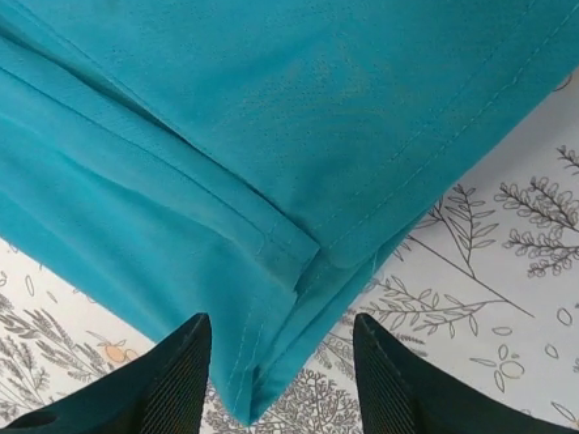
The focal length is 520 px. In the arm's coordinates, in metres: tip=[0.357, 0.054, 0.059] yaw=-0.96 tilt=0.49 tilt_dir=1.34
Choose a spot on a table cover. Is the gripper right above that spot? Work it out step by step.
Table cover: pixel (548, 284)
Spot straight below the gripper: (317, 263)
Error right in the image: about 0.076 m
Error up in the image: about -0.001 m
Image right, in the arm's axes = (cos(yaw), sin(yaw)) = (cos(-0.96), sin(-0.96)) = (0.574, -0.819)
Image up, in the arm's axes = (-sin(yaw), cos(yaw)) = (0.819, 0.574)
Move = error right * image right + error up * image up = 0.076 * (0.574, -0.819) + (-0.001) * (0.819, 0.574) = (0.043, -0.063) m
Goal = tip + move = (0.357, 0.054) + (0.043, -0.063) = (0.400, -0.009) m
Distance to move = sqrt(0.043^2 + (-0.063)^2) = 0.076 m
Lined up (within 0.02 m)? 0.076 >= 0.02, so no
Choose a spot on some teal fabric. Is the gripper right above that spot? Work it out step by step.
Teal fabric: pixel (211, 127)
Spot straight below the gripper: (317, 263)
Error right in the image: about -0.039 m
Error up in the image: about 0.043 m
Image right, in the arm's axes = (cos(yaw), sin(yaw)) = (cos(-0.96), sin(-0.96)) = (0.574, -0.819)
Image up, in the arm's axes = (-sin(yaw), cos(yaw)) = (0.819, 0.574)
Move = error right * image right + error up * image up = -0.039 * (0.574, -0.819) + 0.043 * (0.819, 0.574) = (0.013, 0.057) m
Goal = tip + move = (0.357, 0.054) + (0.013, 0.057) = (0.370, 0.111) m
Distance to move = sqrt(0.013^2 + 0.057^2) = 0.058 m
Lined up (within 0.02 m)? 0.058 >= 0.02, so no
